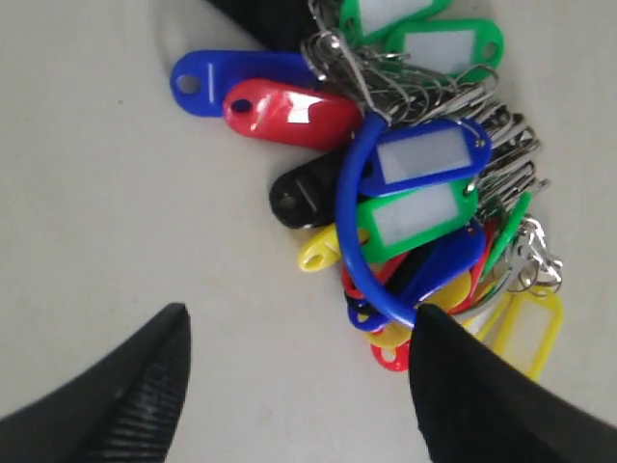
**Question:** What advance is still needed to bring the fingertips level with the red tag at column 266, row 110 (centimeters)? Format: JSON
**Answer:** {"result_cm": 5.4}

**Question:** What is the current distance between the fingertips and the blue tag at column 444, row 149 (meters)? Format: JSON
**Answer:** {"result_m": 0.081}

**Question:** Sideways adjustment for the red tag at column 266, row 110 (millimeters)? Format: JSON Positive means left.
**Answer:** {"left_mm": 12}

